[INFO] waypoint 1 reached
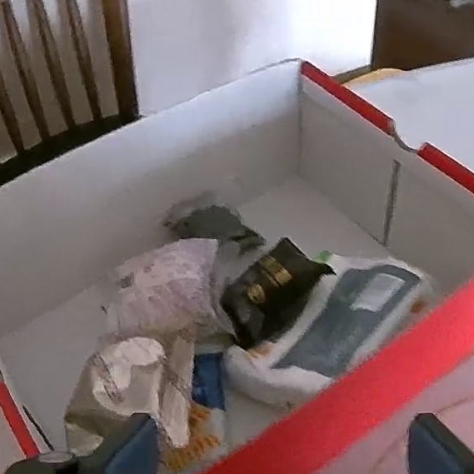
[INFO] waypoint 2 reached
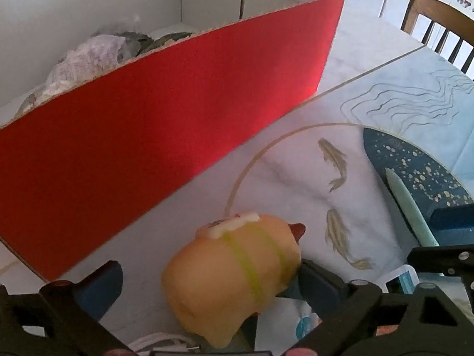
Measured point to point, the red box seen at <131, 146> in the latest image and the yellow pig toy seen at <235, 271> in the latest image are 7.4 cm apart.
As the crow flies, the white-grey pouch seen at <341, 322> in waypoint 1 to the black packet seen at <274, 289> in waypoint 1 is 4.8 cm.
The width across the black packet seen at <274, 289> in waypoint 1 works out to 4.4 cm.
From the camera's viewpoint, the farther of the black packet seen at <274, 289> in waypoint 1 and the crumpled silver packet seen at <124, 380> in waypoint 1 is the black packet.
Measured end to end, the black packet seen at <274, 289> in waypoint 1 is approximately 6.3 cm.
